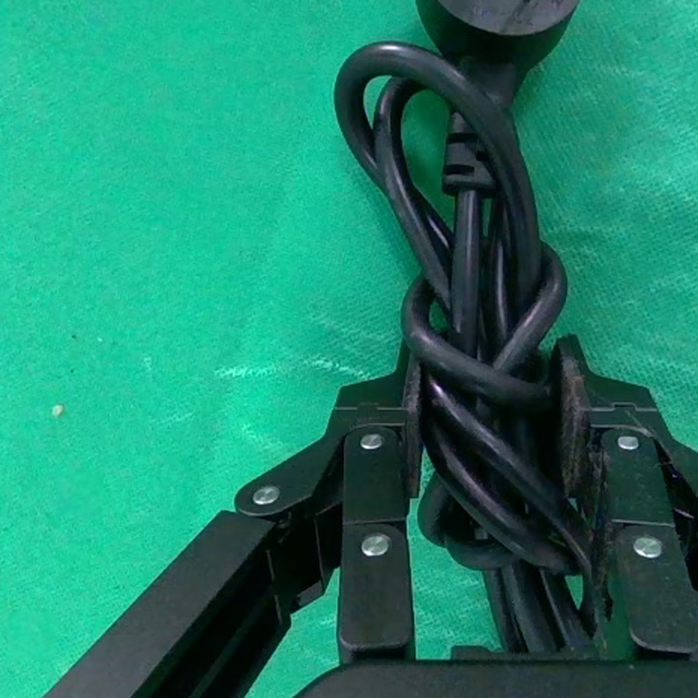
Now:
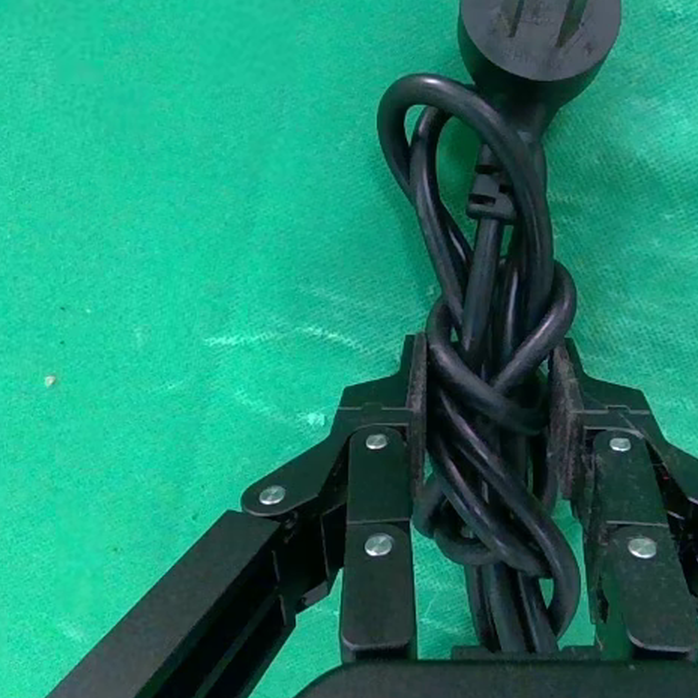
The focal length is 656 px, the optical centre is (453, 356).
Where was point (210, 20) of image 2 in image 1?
out of view
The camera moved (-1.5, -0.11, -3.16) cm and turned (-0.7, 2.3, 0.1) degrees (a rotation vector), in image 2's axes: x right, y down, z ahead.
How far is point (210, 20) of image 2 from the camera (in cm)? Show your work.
In image 1: out of view, so can't triangulate
Depth: about 15.6 cm
